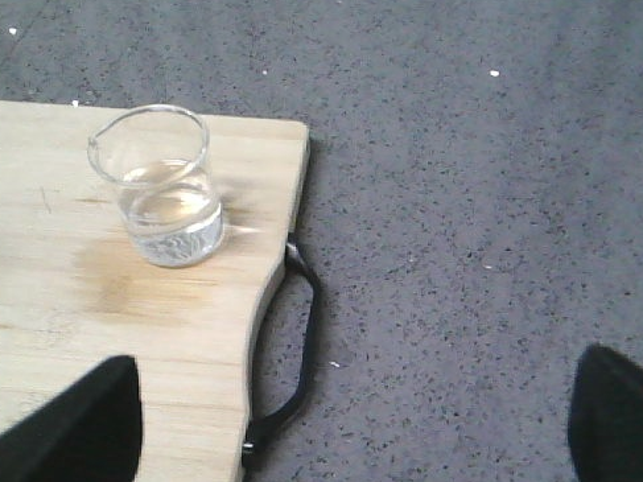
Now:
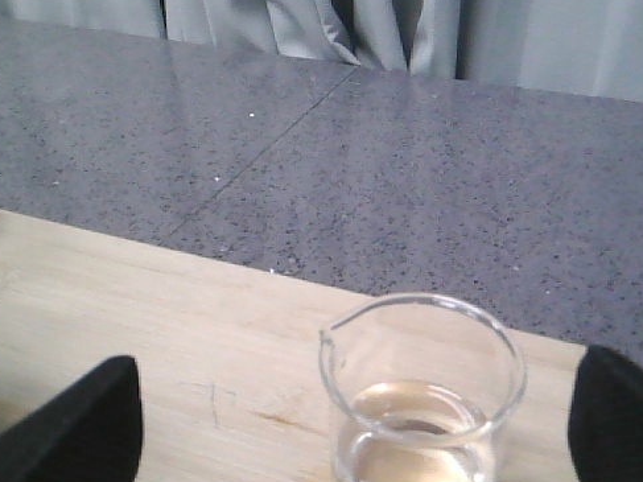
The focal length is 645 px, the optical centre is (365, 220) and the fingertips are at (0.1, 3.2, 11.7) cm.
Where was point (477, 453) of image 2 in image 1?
[202, 189]
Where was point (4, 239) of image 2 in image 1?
out of view
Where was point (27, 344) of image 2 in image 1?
out of view
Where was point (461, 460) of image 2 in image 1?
[195, 195]
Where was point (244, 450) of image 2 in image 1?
[71, 221]
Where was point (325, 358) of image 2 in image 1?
[92, 155]
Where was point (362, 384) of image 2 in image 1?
[125, 167]
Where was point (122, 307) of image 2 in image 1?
out of view
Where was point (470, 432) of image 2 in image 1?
[182, 173]
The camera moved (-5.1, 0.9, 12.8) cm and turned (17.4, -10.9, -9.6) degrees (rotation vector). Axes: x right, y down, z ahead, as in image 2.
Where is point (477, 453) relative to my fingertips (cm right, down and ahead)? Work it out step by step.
Same point in image 1: (202, 189)
Lens distortion: small
With the camera's turn undone = (202, 189) rotated by (-17.4, 10.9, 9.6) degrees = (317, 369)
Parallax in x = 317 - 477 = -160 px
Pixels from centre = 317 - 365 = -48 px
Depth = (focal length * move right - pixels from centre * move ahead) / parallax = (645 * (-5.1) - (-48) * 12.8) / (-160) = (-3289.5 - (-614.4)) / (-160) = -2675.1 / (-160) = 16.7 cm
Right of the camera = (x - centre x) * depth / focal length = (477 - 365) * 16.7 / 645 = 2.9 cm
Down from the camera = (y - centre y) * depth / focal length = (453 - 220) * 16.7 / 645 = 6.0 cm
Offset = (right, down, depth) - fingertips = (2.9, 6.0, 16.7) - (0.1, 3.2, 11.7) = (2.8, 2.8, 5.0) cm
Between the fingers? no
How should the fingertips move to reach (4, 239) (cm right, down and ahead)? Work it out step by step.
Same point in image 1: out of view, so can't triangulate
Depth by eye: about 30.0 cm
Right of the camera: about -16.6 cm
Down from the camera: about 0.9 cm
Offset = (right, down, depth) - fingertips = (-16.6, 0.9, 30.0) - (0.1, 3.2, 11.7) = (-16.7, -2.3, 18.3) cm
Between the fingers? no
